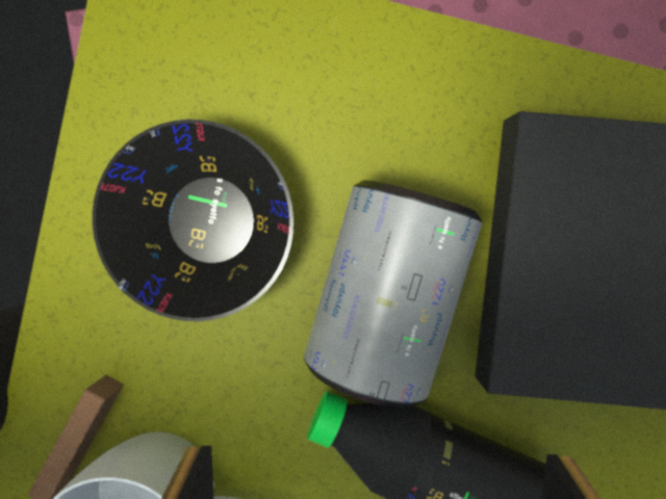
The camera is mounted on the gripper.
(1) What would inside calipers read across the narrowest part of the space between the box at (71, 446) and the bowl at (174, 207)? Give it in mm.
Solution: 68
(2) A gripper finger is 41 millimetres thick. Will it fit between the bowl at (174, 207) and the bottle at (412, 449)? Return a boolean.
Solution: True
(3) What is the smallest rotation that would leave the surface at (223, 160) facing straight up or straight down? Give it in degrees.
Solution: 55
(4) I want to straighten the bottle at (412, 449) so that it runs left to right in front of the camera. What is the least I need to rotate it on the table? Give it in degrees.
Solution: 24
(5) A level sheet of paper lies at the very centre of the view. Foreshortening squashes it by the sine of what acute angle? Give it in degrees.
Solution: 86
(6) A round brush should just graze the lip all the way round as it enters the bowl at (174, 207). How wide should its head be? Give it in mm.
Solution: 109
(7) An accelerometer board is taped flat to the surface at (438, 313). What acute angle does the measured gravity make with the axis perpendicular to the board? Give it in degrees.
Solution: 39
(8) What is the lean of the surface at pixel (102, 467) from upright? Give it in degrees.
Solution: 1
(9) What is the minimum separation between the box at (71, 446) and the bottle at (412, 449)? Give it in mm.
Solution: 124
